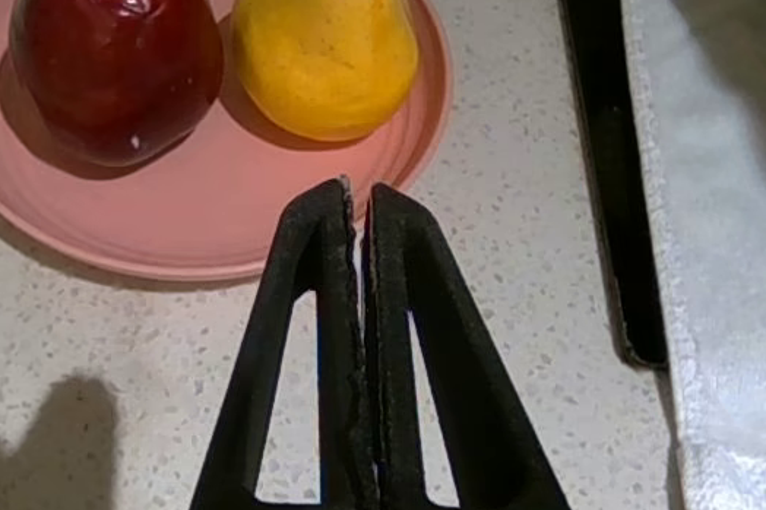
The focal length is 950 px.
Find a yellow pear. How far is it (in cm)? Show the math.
Position in the image: (326, 48)
Edge pixels: (232, 35), (410, 18)
Size in the image = sqrt((410 - 232)**2 + (35 - 18)**2) = 179 px
True size ~ 6.5 cm
Depth = focal length * true size / size in the image = 950 * 6.5 / 179 = 34.5 cm
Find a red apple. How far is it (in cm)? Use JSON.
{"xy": [117, 53], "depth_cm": 31.6}
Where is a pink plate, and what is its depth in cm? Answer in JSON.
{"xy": [170, 221], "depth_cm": 35.7}
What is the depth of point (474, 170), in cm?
37.4
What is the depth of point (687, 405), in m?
0.32
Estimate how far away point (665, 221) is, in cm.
35.2
